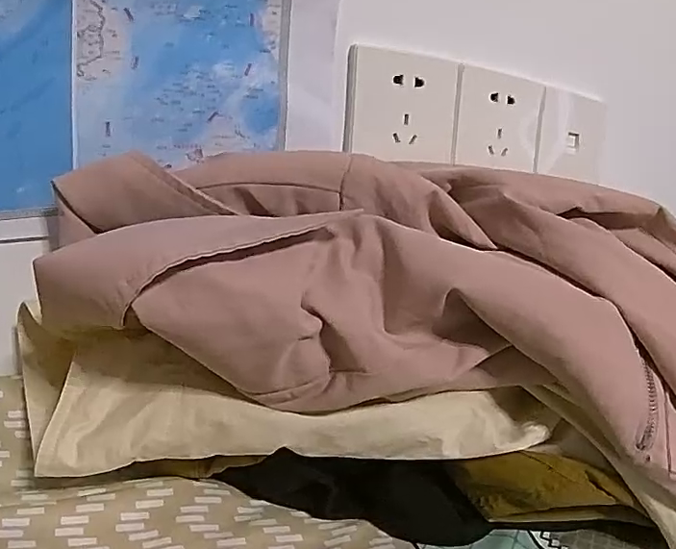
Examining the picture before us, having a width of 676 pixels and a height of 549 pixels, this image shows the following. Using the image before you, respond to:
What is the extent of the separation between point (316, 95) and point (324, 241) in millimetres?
137

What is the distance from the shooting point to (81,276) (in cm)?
24.8

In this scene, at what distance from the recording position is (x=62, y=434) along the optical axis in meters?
0.271

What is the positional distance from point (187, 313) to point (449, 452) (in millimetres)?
141

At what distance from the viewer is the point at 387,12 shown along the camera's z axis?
1.173ft

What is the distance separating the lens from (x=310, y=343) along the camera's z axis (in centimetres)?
25.8

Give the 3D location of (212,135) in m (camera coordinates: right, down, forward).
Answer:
(-0.073, -0.087, 0.352)

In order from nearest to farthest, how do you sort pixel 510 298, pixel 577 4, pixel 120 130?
pixel 510 298, pixel 120 130, pixel 577 4

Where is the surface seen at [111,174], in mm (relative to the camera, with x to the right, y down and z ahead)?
(-118, -57, 301)

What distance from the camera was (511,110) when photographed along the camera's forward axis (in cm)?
40.2

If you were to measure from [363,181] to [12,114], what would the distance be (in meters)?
0.212

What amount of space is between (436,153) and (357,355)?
183 millimetres

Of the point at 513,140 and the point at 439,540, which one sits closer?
the point at 439,540

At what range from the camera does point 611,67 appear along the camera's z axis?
45.8 centimetres

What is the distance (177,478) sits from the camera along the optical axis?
0.309 meters

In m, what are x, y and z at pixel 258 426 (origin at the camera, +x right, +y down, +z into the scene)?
(-0.037, 0.072, 0.273)

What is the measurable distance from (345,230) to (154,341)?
108mm

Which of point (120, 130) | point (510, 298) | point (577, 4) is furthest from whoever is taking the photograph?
point (577, 4)

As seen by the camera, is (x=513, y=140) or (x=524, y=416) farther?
(x=513, y=140)

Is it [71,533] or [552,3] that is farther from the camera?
[552,3]

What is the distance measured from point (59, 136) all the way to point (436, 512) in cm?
31.3

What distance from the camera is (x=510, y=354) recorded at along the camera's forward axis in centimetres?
27.0

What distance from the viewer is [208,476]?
0.312m
